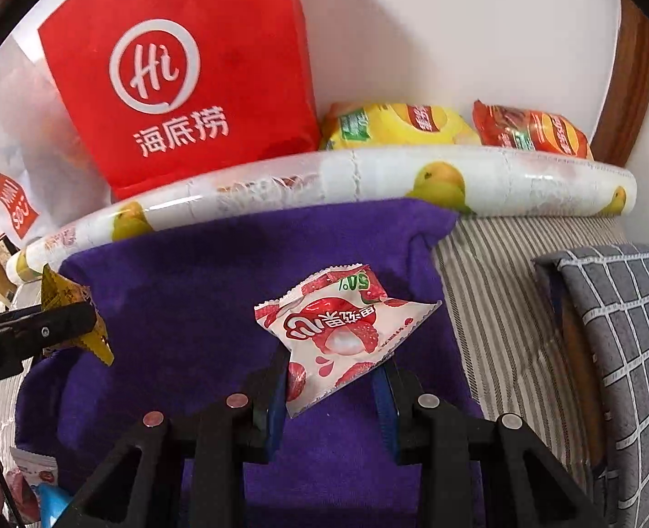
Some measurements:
The direct distance between the spot at (299, 360) and the purple towel at (190, 285) works out to 13.9 centimetres.
From where the picture was taken, the purple towel at (190, 285) is about 19.9 centimetres away.
The distance between the camera and the spot at (204, 352) comes out to 16.6 centimetres.
The spot at (167, 83) is at a depth of 15.8 centimetres.
Measured point to point, the spot at (181, 319) and the spot at (367, 198) are 15.7 centimetres apart.
The distance between the camera and the spot at (367, 198) comes out to 18.8 centimetres.
The image puts the spot at (105, 392) at a depth of 14.6 centimetres.
Seen from the camera, the spot at (299, 360) lies at a depth of 9.8 centimetres.
